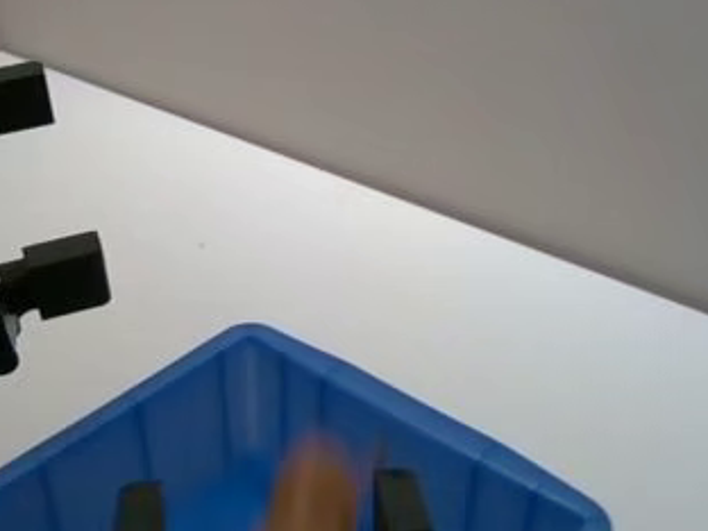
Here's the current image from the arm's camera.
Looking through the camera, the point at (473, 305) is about 54 cm away.
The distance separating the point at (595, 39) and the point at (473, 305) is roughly 17 cm.
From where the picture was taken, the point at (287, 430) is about 40 cm away.
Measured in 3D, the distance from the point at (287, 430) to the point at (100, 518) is 9 cm.
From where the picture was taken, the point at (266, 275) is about 56 cm away.
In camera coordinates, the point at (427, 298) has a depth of 55 cm.
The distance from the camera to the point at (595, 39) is 53 cm.
